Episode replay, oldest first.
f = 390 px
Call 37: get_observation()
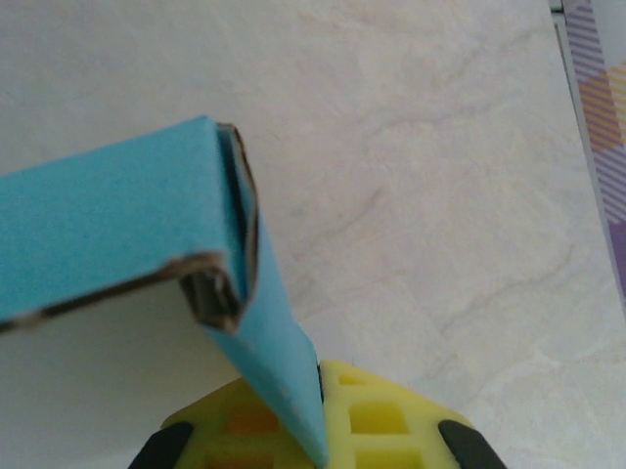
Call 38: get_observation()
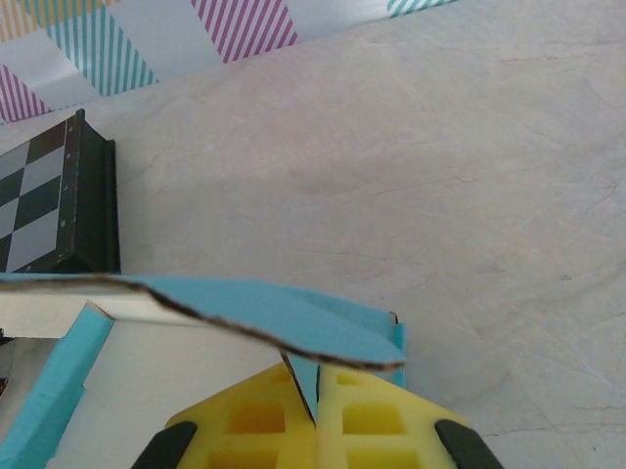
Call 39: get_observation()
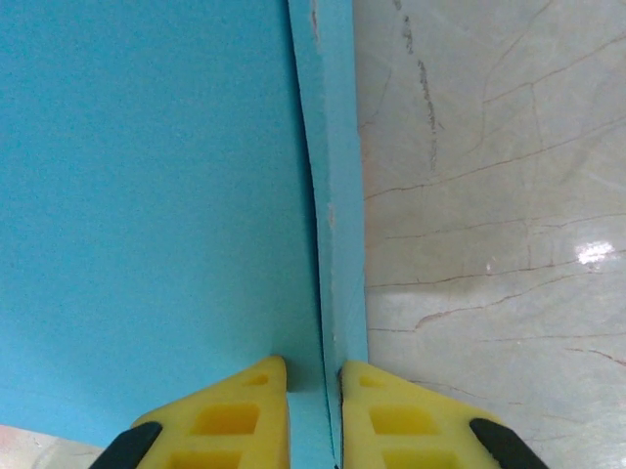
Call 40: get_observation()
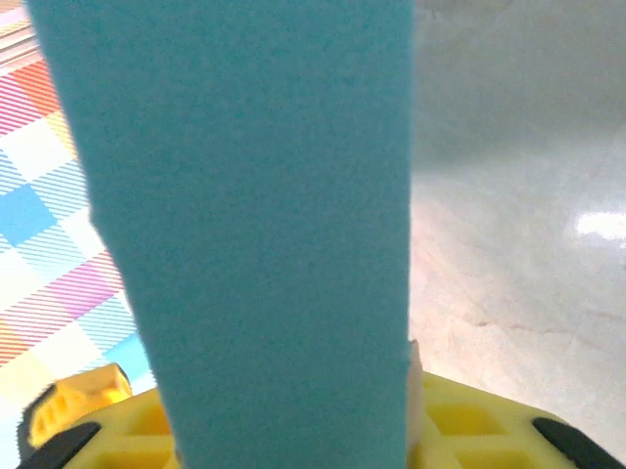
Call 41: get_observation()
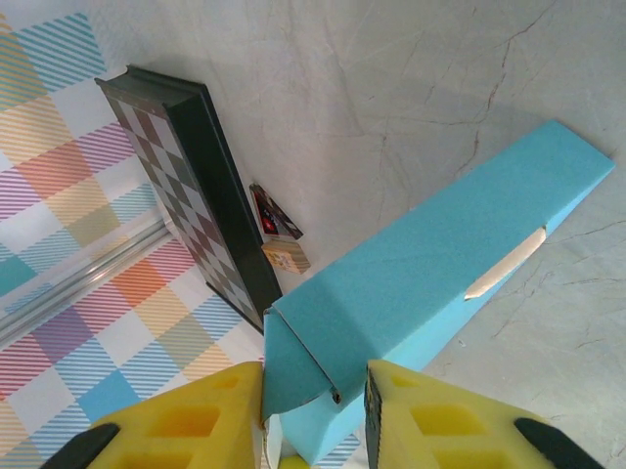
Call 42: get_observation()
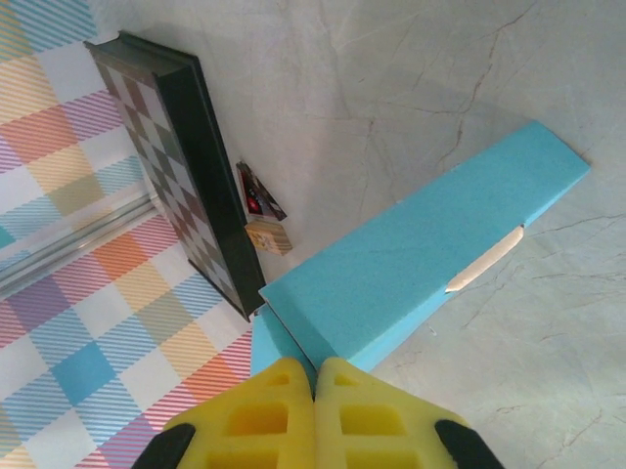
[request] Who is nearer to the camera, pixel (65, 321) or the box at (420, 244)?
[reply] box at (420, 244)
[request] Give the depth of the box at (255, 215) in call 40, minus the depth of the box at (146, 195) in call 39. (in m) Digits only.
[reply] -0.037
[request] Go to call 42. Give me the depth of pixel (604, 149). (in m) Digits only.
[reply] 0.136
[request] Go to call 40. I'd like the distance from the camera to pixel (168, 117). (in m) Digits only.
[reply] 0.041
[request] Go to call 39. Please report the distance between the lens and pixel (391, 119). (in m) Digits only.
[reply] 0.084
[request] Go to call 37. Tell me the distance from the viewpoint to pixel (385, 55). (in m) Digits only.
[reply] 0.335
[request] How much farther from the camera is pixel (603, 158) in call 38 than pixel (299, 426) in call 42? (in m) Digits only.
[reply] 0.147
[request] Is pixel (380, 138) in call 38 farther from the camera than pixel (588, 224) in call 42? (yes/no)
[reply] yes
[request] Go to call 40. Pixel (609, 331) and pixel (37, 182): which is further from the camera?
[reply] pixel (37, 182)
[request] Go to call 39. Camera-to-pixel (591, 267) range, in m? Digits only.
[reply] 0.085
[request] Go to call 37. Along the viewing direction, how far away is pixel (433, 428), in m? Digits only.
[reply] 0.061
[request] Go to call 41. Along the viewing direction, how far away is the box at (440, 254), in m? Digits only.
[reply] 0.113
